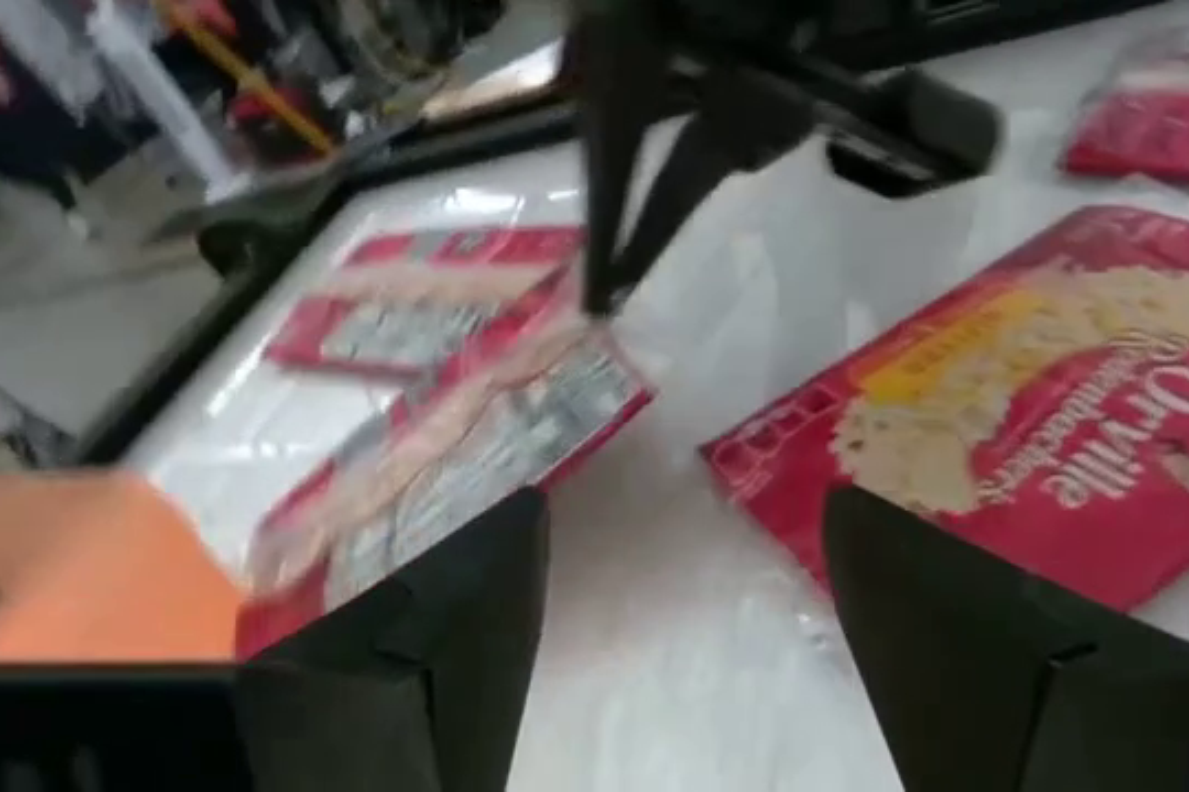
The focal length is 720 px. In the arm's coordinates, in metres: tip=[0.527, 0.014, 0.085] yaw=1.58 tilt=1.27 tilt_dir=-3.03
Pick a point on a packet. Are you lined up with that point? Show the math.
Packet: at (1080, 414)
Going straight down, the gripper lands at: (796, 763)
Gap right in the image: about 0.087 m
Gap up in the image: about 0.063 m
Image right, in the arm's axes = (cos(yaw), sin(yaw)) = (cos(1.58), sin(1.58)) = (-0.009, 1.000)
Image up, in the arm's axes = (-sin(yaw), cos(yaw)) = (-1.000, -0.009)
Move = gap right * image right + gap up * image up = 0.087 * (-0.009, 1.000) + 0.063 * (-1.000, -0.009) = (-0.064, 0.086) m
New position = tip + move = (0.527, 0.014) + (-0.064, 0.086) = (0.463, 0.100) m
Length of the move = sqrt((-0.064)^2 + 0.086^2) = 0.107 m
Lined up (within 0.02 m)? 0.107 >= 0.02, so no
